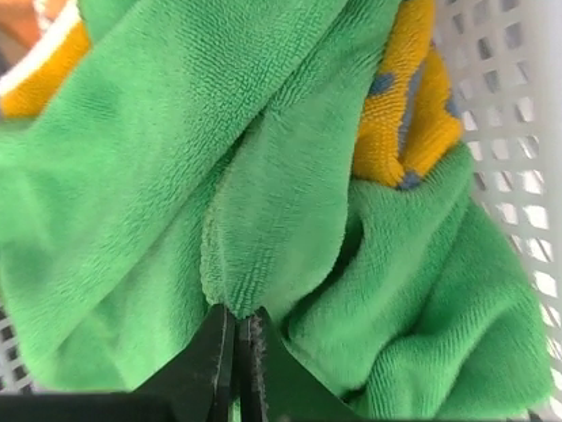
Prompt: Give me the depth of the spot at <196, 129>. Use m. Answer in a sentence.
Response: The depth is 0.155 metres.

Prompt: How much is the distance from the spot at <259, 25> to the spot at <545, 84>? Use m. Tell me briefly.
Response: Around 0.079 metres, point to point.

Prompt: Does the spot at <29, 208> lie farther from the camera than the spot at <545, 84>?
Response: yep

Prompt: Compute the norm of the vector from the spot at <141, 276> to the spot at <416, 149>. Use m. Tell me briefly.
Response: Approximately 0.099 metres.

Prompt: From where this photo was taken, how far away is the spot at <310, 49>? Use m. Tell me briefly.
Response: 0.147 metres.

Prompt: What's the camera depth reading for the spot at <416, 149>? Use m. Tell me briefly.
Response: About 0.160 metres.

